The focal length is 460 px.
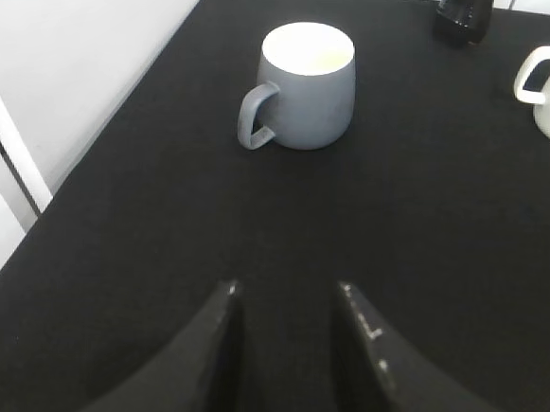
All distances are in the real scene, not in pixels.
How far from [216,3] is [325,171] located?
1.077ft

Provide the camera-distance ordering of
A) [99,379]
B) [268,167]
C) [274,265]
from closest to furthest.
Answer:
1. [99,379]
2. [274,265]
3. [268,167]

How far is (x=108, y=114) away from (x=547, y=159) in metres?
0.407

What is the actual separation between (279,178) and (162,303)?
0.450ft

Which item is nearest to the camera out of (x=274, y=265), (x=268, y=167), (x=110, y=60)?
(x=274, y=265)

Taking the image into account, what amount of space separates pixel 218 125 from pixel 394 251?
0.638 feet

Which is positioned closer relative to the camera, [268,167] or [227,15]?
[268,167]

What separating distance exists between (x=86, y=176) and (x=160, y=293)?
0.131 metres

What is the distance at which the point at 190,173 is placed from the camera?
0.381m

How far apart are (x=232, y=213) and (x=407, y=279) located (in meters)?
0.135

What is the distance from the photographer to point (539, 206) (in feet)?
1.191

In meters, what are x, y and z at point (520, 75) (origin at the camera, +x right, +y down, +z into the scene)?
(0.219, -0.117, 0.415)

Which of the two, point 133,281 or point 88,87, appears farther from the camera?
point 88,87

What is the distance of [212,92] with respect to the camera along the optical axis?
0.457m

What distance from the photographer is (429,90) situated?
0.467m

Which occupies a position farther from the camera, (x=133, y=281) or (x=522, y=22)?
(x=522, y=22)

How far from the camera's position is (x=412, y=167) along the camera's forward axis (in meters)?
0.390

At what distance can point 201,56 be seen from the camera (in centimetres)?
50.2

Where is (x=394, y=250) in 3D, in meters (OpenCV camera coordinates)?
(0.085, 0.032, 0.334)

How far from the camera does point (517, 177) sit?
15.13 inches

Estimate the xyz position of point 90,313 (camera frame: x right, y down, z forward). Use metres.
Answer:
(-0.117, 0.067, 0.299)

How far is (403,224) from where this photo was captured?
0.349 meters

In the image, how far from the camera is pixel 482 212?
14.10 inches
